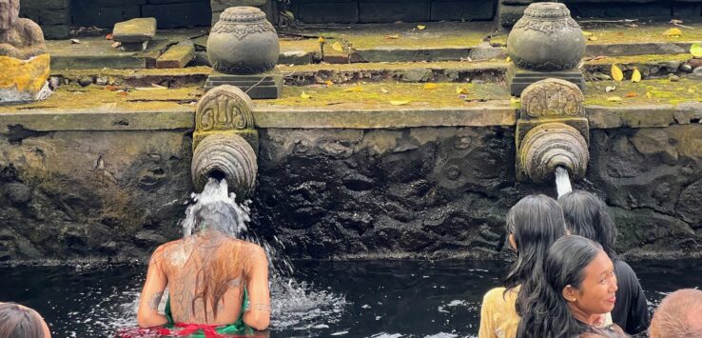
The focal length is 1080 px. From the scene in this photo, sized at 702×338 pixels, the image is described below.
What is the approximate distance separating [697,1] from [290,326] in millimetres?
5926

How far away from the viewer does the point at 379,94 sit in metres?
8.62

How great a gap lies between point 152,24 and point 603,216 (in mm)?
6108

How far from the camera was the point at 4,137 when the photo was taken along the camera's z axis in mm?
8180

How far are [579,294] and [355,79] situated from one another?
5176mm

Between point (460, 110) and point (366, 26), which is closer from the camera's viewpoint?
point (460, 110)

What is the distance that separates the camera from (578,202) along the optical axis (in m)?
5.19

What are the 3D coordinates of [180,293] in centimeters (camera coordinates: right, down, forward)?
(-94, 69, 594)

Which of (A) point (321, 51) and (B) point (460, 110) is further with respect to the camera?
(A) point (321, 51)

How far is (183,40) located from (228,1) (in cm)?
57

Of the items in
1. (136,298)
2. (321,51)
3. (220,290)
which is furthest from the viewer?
(321,51)

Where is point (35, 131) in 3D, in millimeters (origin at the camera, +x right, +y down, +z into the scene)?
(-2388, -281, 8164)

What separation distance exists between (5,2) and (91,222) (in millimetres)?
1831

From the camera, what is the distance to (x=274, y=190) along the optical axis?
8.33 metres

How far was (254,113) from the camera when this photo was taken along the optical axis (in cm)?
805

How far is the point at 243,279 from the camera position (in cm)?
596

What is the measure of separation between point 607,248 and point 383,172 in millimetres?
3302

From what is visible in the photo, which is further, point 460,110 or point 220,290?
point 460,110

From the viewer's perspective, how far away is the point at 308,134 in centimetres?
812

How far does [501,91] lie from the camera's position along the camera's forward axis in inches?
339

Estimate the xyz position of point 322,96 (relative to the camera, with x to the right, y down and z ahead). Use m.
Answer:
(-0.22, -0.58, 8.61)

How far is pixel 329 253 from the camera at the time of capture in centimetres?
846

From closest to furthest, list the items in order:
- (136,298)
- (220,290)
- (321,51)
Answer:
(220,290) → (136,298) → (321,51)
